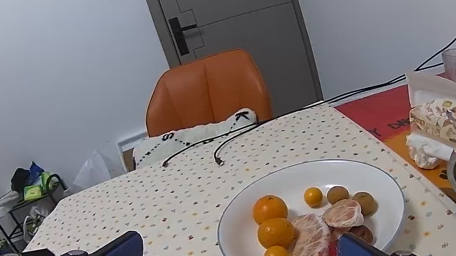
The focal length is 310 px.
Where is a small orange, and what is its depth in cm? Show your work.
Location: (276, 231)
Edge pixels: (257, 234), (294, 231)
Apparent size = sqrt((294 - 257)**2 + (234 - 231)**2) = 37 px
True size ~ 4.0 cm
Distance = focal length * true size / apparent size = 310 * 4.0 / 37 = 33.5 cm
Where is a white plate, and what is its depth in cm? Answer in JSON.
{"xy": [240, 246], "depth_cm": 33.0}
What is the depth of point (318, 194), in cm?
36.6
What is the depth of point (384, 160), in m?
0.413
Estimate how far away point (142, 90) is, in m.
1.792
